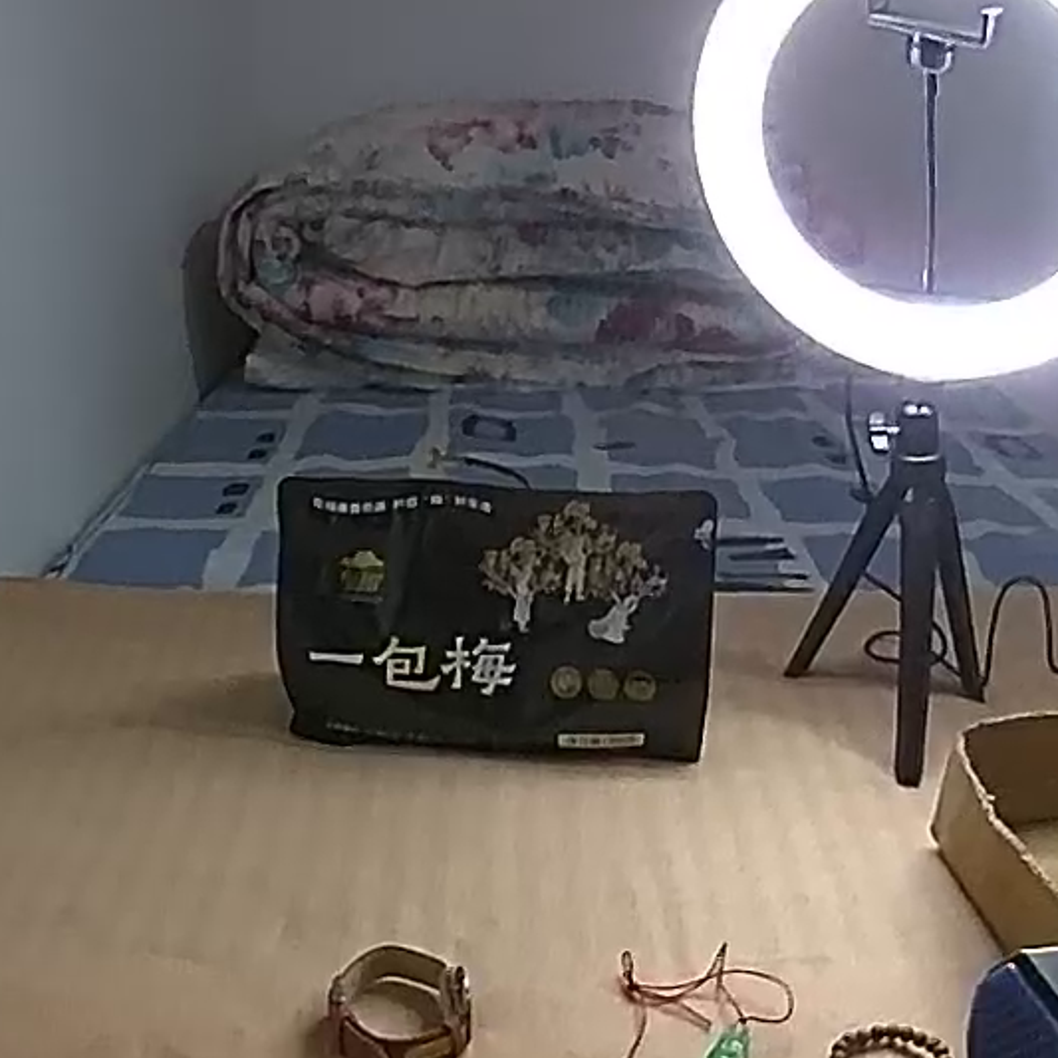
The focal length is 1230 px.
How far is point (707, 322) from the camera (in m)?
1.379
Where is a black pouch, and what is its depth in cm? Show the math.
Location: (499, 652)
Endpoints: (275, 605), (713, 630)
Size in pixels = sqrt((713 - 275)^2 + (630 - 605)^2) = 439 px
Actual size ≈ 23.4 cm
Distance from the camera = focal length * actual size / size in pixels = 1230 * 23.4 / 439 = 65.6 cm
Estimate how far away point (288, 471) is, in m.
1.159
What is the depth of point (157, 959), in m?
0.506
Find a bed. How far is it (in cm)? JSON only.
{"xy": [92, 860], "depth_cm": 56.8}
